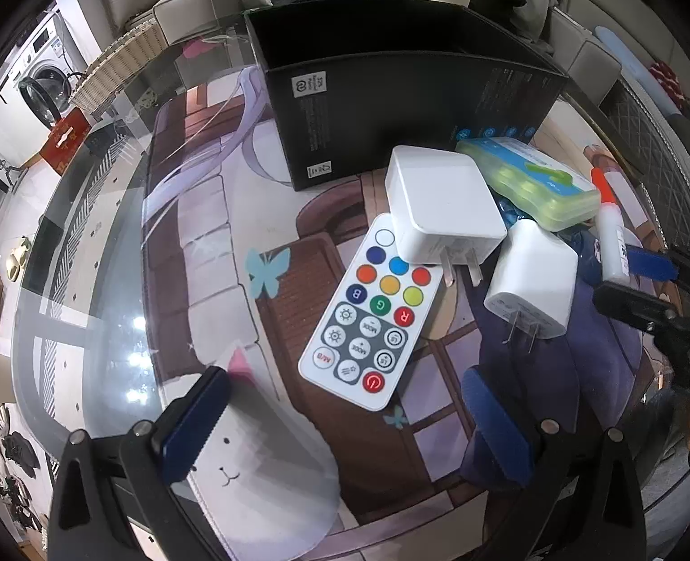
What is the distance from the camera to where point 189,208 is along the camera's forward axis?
14.1cm

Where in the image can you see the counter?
(102, 304)

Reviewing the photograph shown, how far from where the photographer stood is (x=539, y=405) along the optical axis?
0.342 feet

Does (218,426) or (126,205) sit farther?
(126,205)

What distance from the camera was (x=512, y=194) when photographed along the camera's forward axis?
11.1 centimetres

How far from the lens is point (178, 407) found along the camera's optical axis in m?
0.073

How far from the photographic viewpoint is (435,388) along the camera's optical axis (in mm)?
110

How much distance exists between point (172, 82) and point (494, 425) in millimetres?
1224

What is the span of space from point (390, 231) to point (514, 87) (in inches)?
4.30

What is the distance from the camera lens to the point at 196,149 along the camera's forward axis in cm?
15.7

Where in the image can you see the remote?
(371, 313)

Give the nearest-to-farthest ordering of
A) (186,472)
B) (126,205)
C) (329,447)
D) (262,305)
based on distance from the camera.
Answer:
(186,472) → (329,447) → (262,305) → (126,205)

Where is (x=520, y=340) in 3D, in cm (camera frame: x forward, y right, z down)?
(11.6, 8.8, 3.0)

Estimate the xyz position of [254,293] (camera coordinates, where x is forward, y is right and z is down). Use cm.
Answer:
(12.4, -4.2, 0.6)

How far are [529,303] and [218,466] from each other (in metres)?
0.155

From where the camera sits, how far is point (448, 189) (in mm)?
109

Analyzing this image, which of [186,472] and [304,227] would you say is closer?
[186,472]

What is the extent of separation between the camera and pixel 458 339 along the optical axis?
4.60 inches

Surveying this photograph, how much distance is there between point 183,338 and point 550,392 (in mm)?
190
